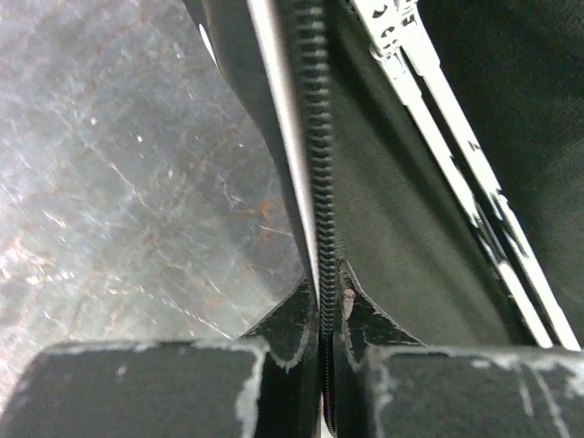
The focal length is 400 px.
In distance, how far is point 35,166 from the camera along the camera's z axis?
0.231 m

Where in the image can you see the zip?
(319, 182)

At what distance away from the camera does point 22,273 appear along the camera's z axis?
8.70 inches

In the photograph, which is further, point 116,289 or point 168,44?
point 168,44

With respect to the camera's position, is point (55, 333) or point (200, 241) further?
point (200, 241)

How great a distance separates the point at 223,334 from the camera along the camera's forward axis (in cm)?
25.2

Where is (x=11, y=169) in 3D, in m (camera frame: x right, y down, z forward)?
(-0.149, -0.027, 0.227)

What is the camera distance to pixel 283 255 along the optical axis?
0.899ft

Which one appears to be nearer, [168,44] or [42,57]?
[42,57]

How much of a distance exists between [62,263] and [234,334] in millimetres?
105

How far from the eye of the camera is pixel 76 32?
0.817 ft

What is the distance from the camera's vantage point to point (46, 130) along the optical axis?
23.5 centimetres

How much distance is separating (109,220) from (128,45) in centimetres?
11.2

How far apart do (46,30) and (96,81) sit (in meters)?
0.037

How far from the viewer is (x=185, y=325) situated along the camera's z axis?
24.5 cm

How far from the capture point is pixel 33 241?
0.738 ft

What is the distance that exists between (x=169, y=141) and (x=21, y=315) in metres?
0.123

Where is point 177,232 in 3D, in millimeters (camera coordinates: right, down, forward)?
(-70, 8, 252)
